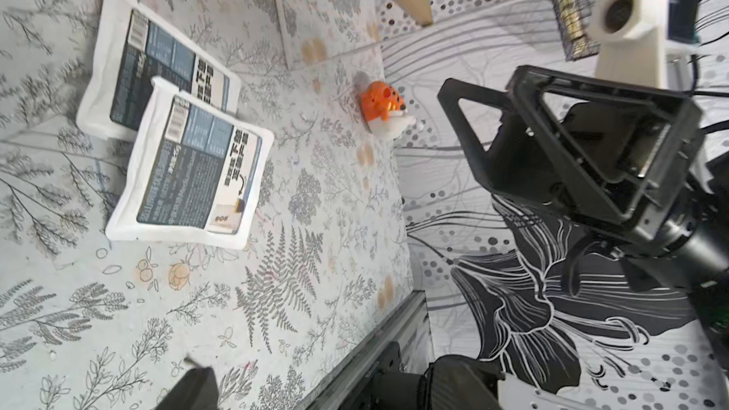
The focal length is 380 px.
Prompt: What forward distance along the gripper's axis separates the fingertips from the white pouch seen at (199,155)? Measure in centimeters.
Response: 17.9 centimeters or so.

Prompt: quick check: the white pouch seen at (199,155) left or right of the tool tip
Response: Left, I think.

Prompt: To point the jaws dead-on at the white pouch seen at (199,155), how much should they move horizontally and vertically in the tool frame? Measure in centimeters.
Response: It's 8.4 centimeters to the left and 2.6 centimeters down in the gripper's frame.

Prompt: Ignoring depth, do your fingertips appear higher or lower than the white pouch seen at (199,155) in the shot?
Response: The fingertips are lower in the shot.

